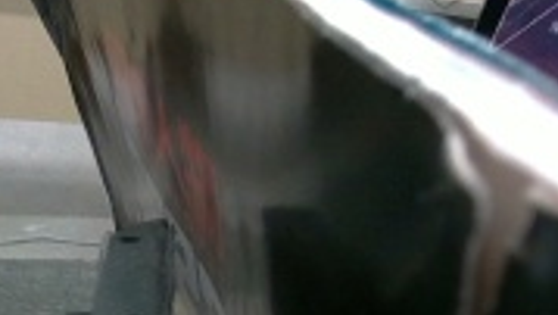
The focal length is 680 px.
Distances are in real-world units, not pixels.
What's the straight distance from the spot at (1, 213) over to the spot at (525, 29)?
~163.2 cm
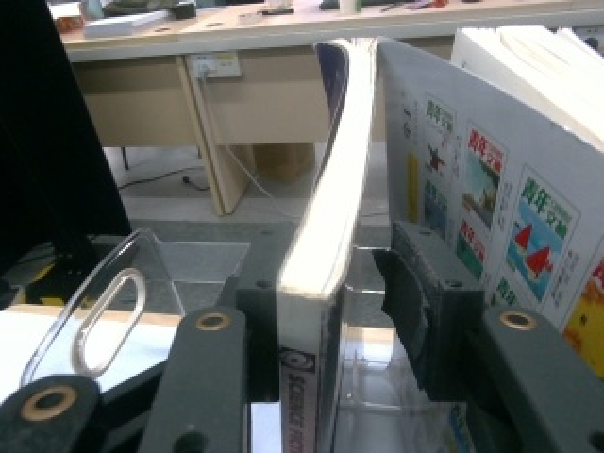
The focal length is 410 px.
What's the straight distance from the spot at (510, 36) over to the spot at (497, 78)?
~3.4 cm
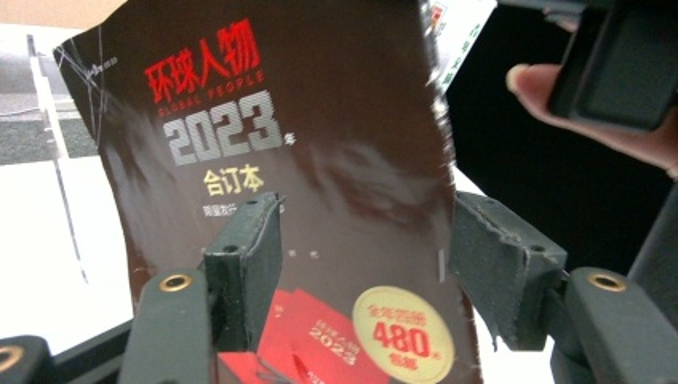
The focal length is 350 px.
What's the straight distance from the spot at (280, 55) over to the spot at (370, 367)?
~13.9 cm
